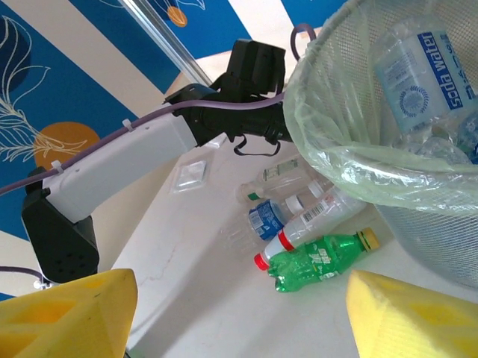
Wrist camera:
So in this frame, is the blue-labelled bottle at [265, 218] off to the right or the left of the gripper?
right
Horizontally in the photo, is the path from the bin at [358, 164] to the blue-labelled bottle at [265, 218] to the right or to the left?
left
Along the horizontal axis, does the green bottle at [317, 261] sit right of the gripper? (yes/no)
yes
With the blue-labelled bottle at [265, 218] as the reference, is the bin at [358, 164] down or up on screen?
up
Moving the green bottle at [317, 261] so it sits at the bin at [358, 164]: farther from the camera, or closer to the camera?
closer
Relative to the photo, should the green bottle at [317, 261] be pushed down or up so it arrives at the bin at [358, 164]?
up
If the robot picked up the blue-labelled bottle at [265, 218] and set it down at the bin at [358, 164], would the object move farther from the camera or closer to the camera?
closer
